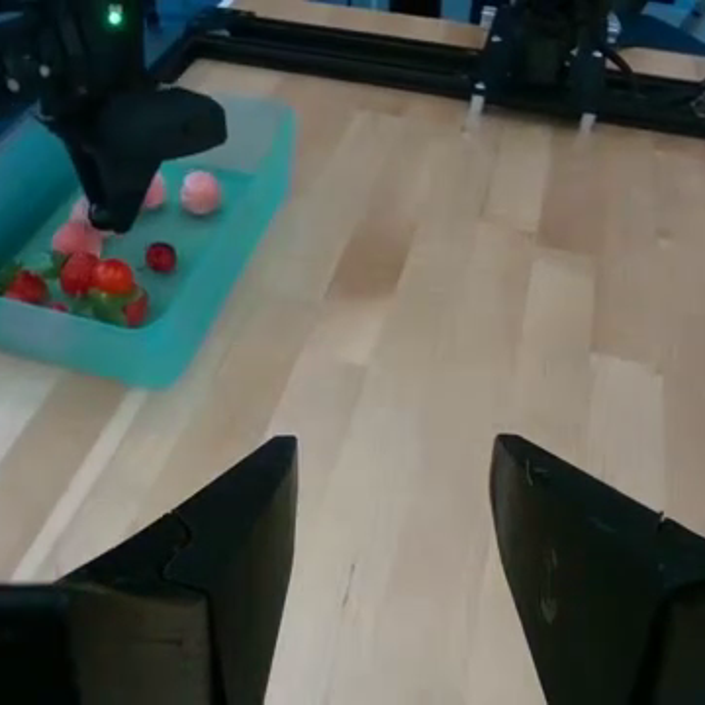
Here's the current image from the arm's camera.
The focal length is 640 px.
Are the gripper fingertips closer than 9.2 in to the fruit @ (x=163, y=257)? nope
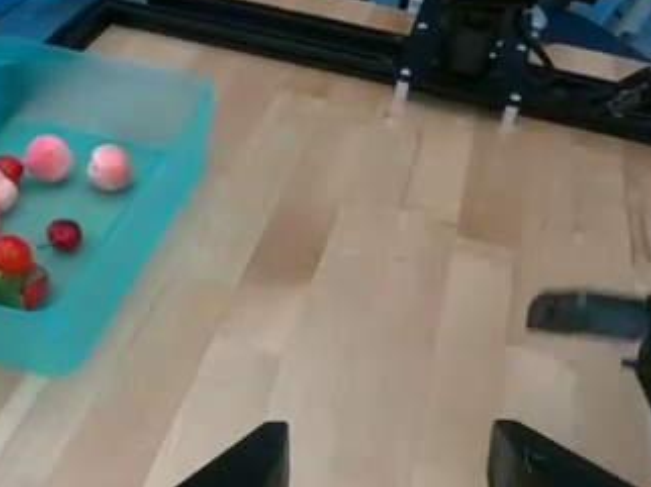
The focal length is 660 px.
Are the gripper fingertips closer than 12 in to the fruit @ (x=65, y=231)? nope
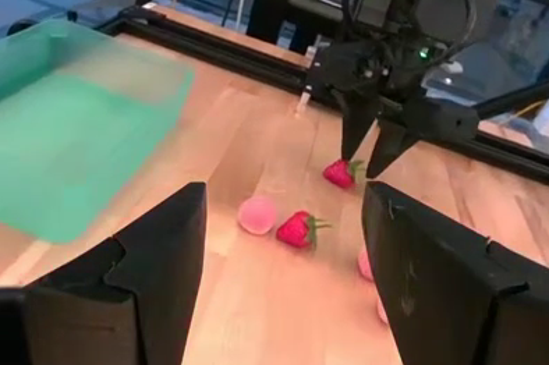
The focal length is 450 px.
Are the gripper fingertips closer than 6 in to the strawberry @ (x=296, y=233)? nope
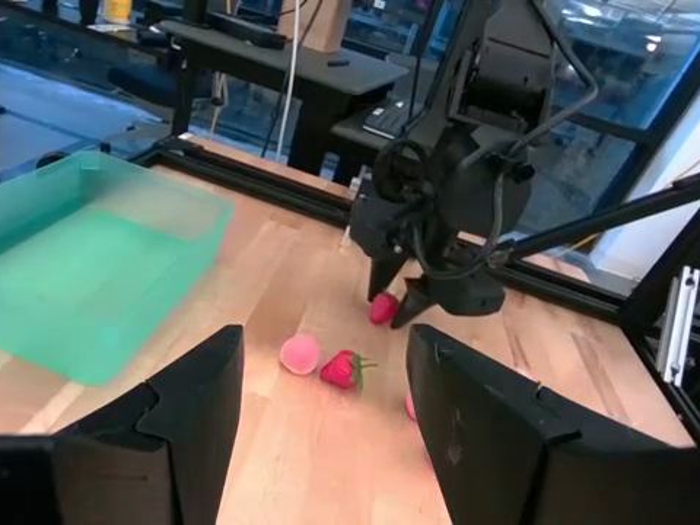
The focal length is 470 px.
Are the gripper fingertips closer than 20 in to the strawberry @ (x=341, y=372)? yep
